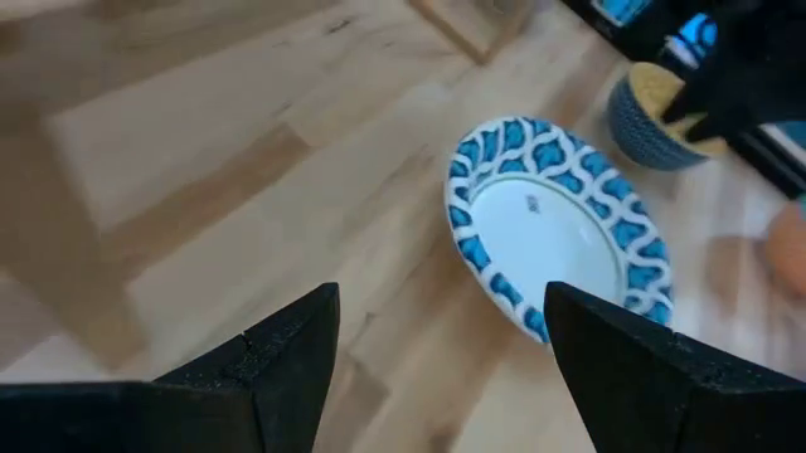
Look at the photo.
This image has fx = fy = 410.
What distance is the wide blue-and-white patterned bowl at [549, 220] from the robot's fingertips? Tell me briefly.
Answer: roughly 9.9 inches
